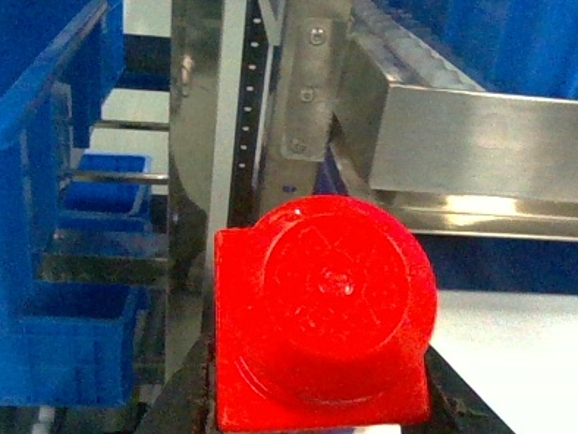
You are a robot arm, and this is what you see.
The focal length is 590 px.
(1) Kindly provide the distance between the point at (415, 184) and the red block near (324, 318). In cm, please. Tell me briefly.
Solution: About 32.3 cm.
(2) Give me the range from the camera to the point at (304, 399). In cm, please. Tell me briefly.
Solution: The point at (304, 399) sits about 7.7 cm away.
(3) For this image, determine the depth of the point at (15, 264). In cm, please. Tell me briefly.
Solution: Somewhere near 40.4 cm.
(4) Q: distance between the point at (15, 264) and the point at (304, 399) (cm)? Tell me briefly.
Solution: roughly 38.1 cm
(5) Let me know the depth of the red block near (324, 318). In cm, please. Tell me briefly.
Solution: The camera is 7.4 cm from the red block near (324, 318).
